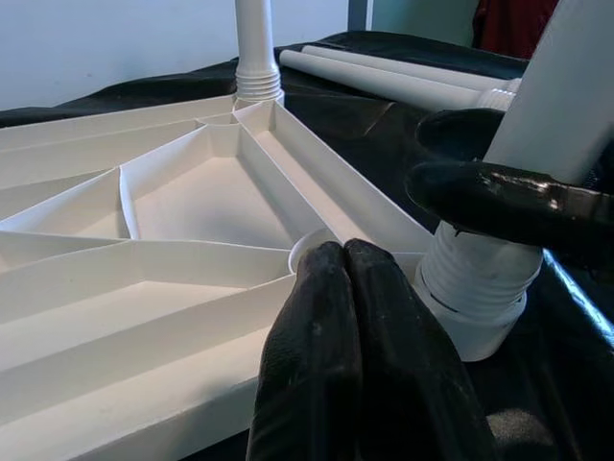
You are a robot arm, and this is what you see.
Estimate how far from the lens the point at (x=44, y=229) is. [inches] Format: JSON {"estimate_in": 9}
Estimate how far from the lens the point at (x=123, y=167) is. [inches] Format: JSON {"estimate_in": 10}
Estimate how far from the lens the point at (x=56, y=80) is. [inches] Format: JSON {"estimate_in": 21}
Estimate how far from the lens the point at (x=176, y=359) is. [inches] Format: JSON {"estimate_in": 6}
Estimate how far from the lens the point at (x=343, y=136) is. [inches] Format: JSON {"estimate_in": 16}
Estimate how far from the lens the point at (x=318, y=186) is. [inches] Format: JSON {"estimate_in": 13}
